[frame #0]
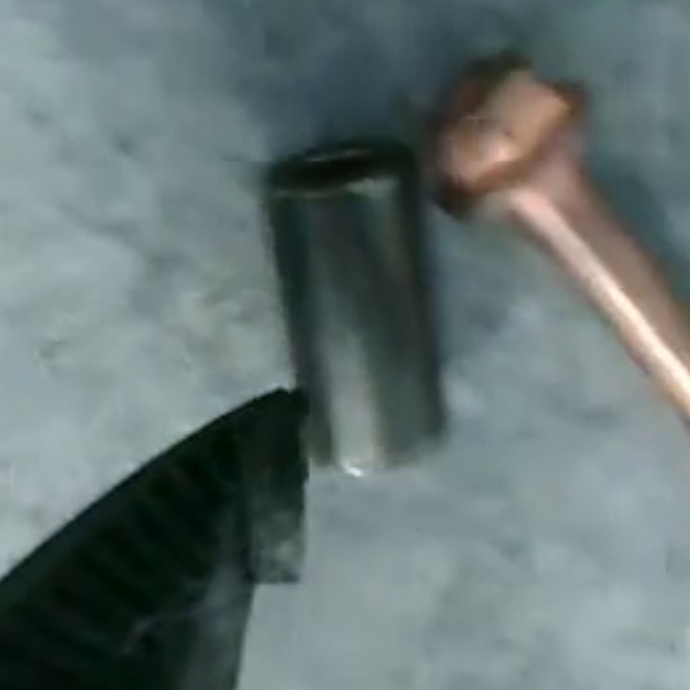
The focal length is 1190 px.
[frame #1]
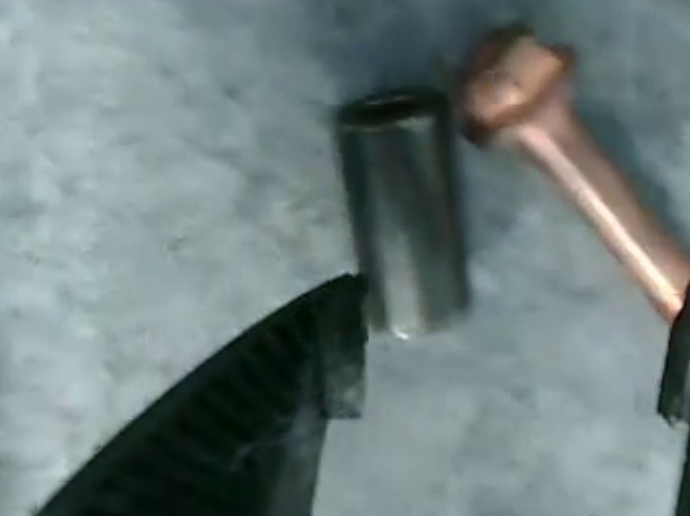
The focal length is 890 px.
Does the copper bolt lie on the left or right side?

right

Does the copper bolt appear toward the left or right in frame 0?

right

